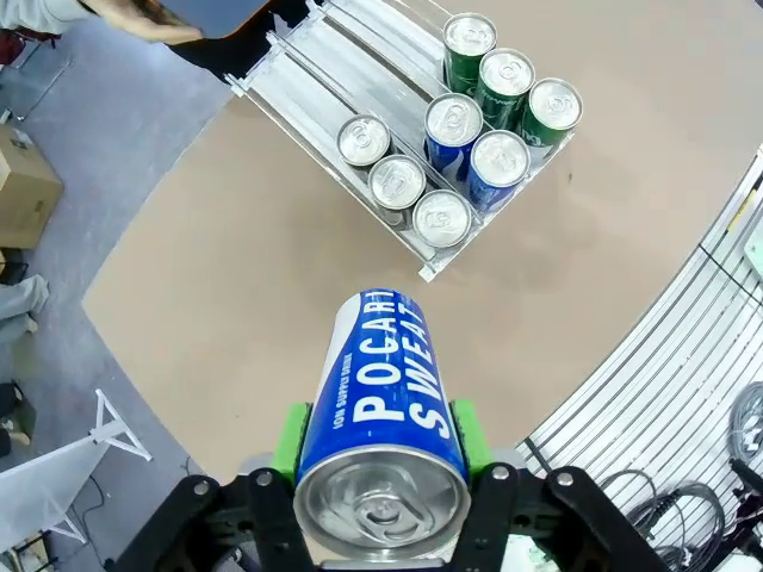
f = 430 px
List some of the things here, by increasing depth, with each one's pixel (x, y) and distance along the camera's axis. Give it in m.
1. green can: [553, 107]; 0.342 m
2. green can: [506, 75]; 0.347 m
3. green can: [469, 38]; 0.352 m
4. silver can: [442, 218]; 0.375 m
5. silver can: [396, 182]; 0.380 m
6. silver can: [364, 140]; 0.386 m
7. metal can rack: [383, 58]; 0.501 m

